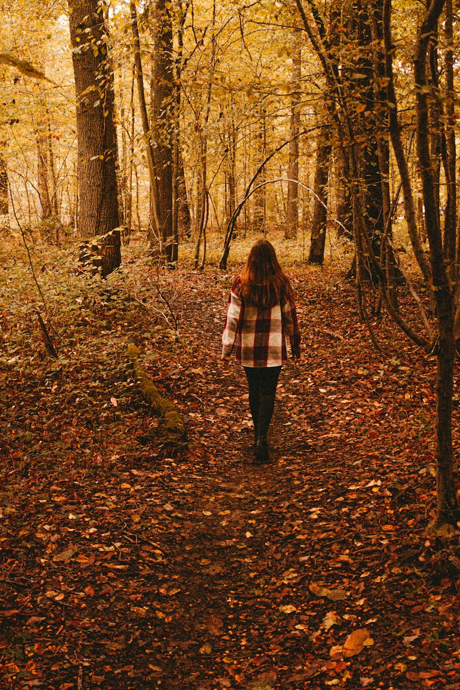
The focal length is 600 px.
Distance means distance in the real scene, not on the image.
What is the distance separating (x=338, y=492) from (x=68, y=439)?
2.80 m

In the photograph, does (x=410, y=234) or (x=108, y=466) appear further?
(x=108, y=466)

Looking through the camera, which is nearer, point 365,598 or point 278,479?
point 365,598

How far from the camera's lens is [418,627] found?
3.58 metres

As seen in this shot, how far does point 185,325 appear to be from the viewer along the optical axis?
10.8m

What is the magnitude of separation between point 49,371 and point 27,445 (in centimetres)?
171

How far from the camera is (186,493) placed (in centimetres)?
563

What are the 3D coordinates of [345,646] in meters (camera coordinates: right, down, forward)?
(0.69, 1.77, 3.62)

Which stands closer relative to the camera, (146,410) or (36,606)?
(36,606)

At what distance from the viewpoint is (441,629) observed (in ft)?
11.5

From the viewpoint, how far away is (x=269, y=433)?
284 inches

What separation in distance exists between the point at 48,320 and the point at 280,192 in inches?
1142

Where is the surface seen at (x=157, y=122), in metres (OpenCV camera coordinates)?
(-0.94, -2.86, 7.54)

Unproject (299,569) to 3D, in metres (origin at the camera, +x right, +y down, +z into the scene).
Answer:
(0.51, 1.63, 4.46)

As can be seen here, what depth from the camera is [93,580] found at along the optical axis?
4.21 meters

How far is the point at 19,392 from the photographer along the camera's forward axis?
7211mm

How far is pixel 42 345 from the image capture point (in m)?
8.45

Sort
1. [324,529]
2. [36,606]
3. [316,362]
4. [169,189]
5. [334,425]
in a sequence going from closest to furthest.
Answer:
[36,606], [324,529], [334,425], [316,362], [169,189]

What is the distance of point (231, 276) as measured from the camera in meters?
15.5

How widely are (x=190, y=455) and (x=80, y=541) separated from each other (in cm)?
189

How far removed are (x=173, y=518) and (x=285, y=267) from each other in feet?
41.5

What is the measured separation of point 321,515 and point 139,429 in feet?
7.85

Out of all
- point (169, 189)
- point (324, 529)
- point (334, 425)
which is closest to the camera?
point (324, 529)
